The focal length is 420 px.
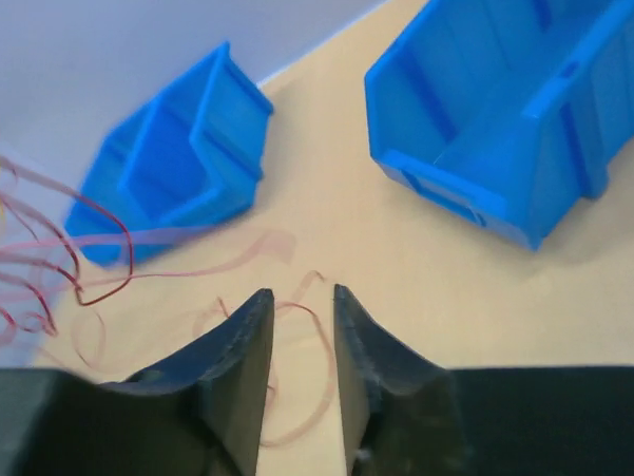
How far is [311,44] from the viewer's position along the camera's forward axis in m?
0.667

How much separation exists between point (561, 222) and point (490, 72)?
159mm

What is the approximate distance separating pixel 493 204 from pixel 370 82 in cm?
13.1

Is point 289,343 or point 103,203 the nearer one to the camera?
point 289,343

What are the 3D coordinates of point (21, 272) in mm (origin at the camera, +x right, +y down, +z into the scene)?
(-565, 67, 788)

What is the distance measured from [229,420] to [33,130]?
95.7cm

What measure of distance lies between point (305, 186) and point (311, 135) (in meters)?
0.086

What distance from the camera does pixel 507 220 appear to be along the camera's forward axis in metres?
0.252

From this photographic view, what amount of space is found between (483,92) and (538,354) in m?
0.236

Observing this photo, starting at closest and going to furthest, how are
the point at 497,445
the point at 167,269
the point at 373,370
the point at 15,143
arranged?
the point at 497,445, the point at 373,370, the point at 167,269, the point at 15,143

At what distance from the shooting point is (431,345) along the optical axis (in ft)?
0.982

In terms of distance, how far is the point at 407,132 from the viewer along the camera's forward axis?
0.351 metres

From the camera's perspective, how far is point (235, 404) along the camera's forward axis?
80 mm

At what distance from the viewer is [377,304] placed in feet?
1.133

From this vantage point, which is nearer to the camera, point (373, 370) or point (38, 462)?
point (38, 462)

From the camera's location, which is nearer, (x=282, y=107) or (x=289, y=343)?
(x=289, y=343)

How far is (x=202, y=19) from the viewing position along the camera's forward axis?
2.097 feet

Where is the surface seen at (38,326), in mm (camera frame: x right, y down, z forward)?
(-524, 167, 775)

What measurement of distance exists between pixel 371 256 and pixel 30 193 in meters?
0.807

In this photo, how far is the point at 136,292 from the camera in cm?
60.4

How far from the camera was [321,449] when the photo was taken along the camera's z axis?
1.012 feet

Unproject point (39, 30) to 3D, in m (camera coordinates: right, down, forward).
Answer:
(-0.438, -0.328, 0.655)

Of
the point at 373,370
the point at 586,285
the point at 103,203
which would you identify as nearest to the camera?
the point at 373,370
